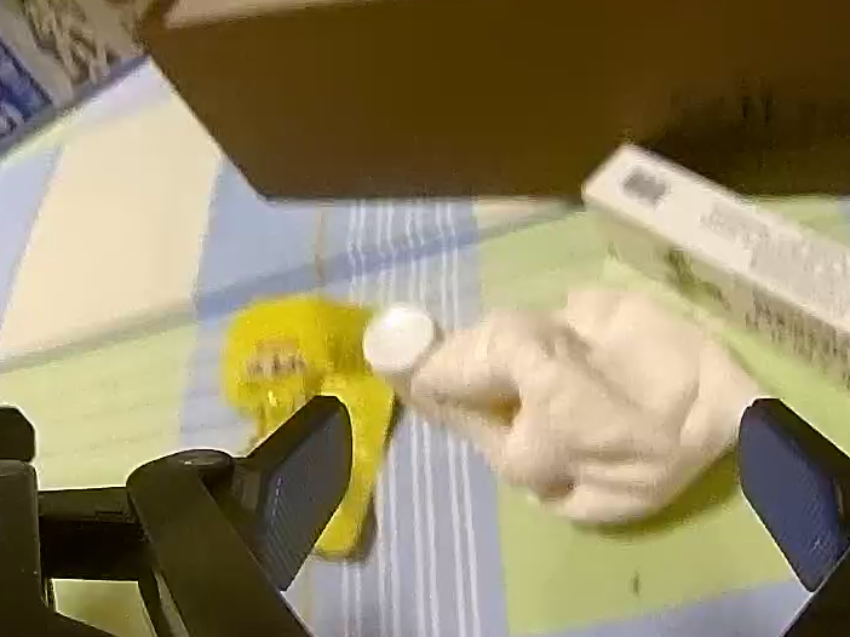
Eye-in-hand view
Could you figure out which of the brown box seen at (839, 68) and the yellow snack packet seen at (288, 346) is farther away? the yellow snack packet
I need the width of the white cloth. 8.1 centimetres
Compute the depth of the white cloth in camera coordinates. 25.8 centimetres
